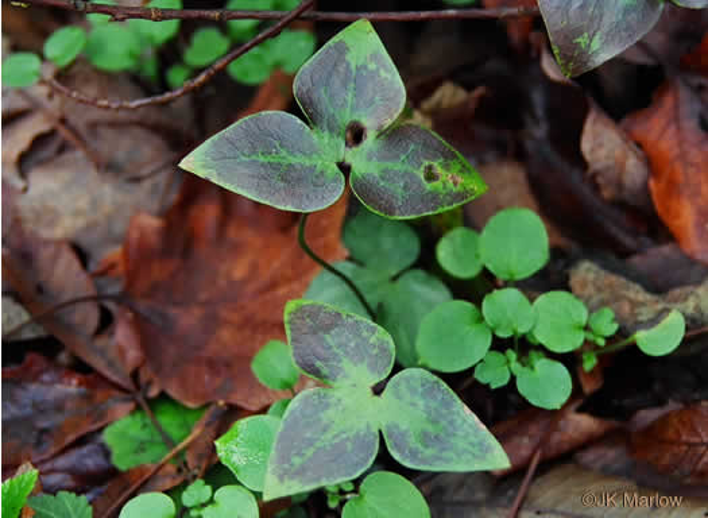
(1) Give me the width of the reddish-brown leaf near x=217, y=289, please. Measure in inches. Round it.
Solution: 2 inches.
(2) In this picture, how far from the camera is the leaf stem near x=331, y=267 in inches? Round it.
Solution: 9 inches.
(3) I'd like the distance from the camera to the reddish-brown leaf near x=217, y=289. Measure in inches. Round it.
Solution: 11 inches.
